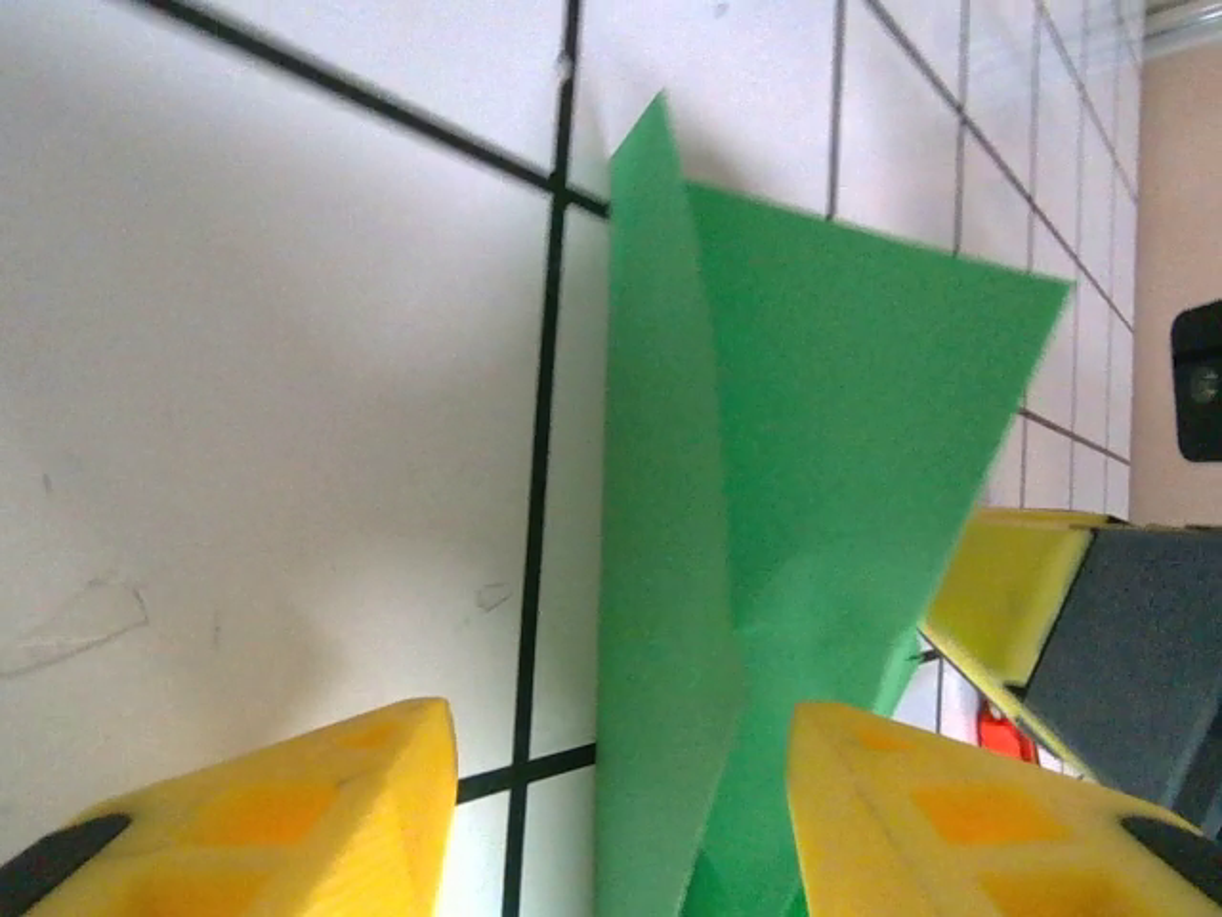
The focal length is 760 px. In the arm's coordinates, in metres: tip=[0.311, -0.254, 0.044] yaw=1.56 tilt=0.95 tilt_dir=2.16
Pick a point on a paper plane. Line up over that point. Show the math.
Paper plane: pixel (821, 478)
Going straight down, the gripper lands at: (452, 688)
Error right in the image ≈ 0.046 m
Error up in the image ≈ 0.032 m
Image right, in the arm's axes = (cos(yaw), sin(yaw)) = (cos(1.56), sin(1.56)) = (0.011, 1.000)
Image up, in the arm's axes = (-sin(yaw), cos(yaw)) = (-1.000, 0.011)
Move = error right × image right + error up × image up = 0.046 × (0.011, 1.000) + 0.032 × (-1.000, 0.011) = (-0.031, 0.046) m
Target = tip + move = (0.311, -0.254) + (-0.031, 0.046) = (0.280, -0.208) m
Distance to move = √((-0.031)² + 0.046²) = 0.055 m
Lined up before moving (within 0.02 m)? 0.055 ≥ 0.02, so no
